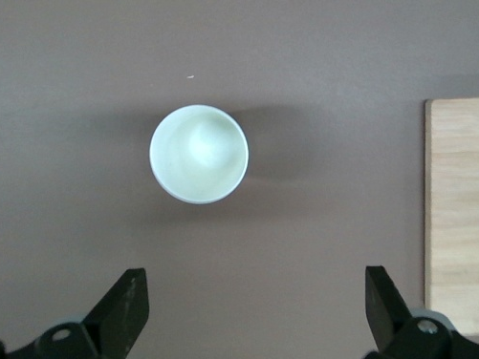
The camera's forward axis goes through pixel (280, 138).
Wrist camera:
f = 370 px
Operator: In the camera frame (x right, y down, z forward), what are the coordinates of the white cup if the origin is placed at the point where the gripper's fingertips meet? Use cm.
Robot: (-6.9, -4.7, 19.8)
